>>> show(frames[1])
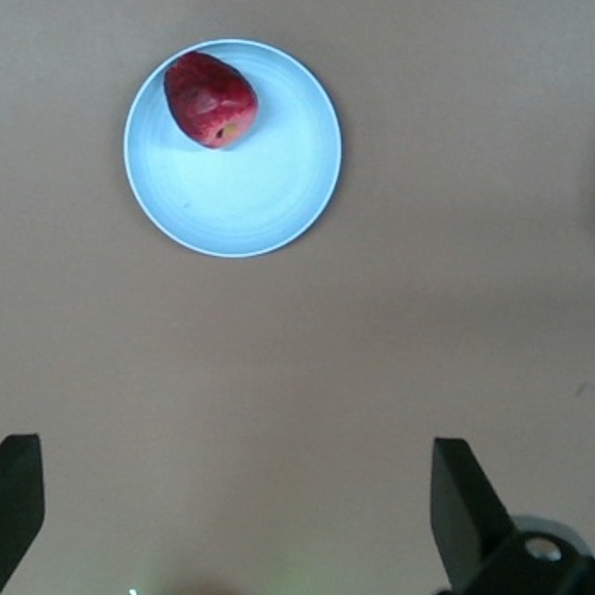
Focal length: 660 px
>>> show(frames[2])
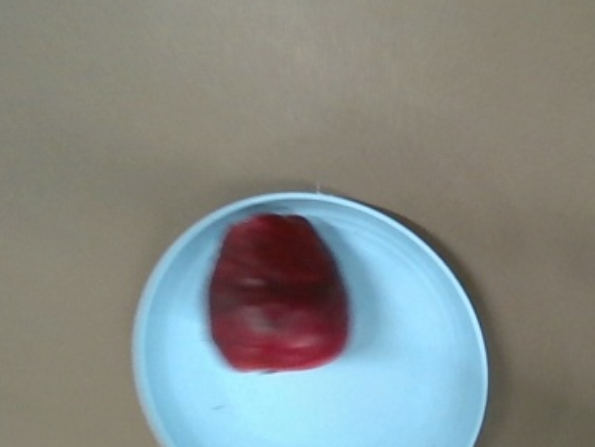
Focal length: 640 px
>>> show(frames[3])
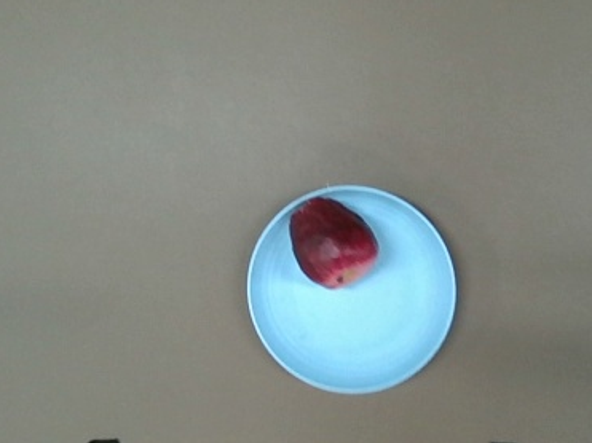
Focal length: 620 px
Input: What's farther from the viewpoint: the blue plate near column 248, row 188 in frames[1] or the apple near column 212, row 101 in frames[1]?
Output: That would be the blue plate.
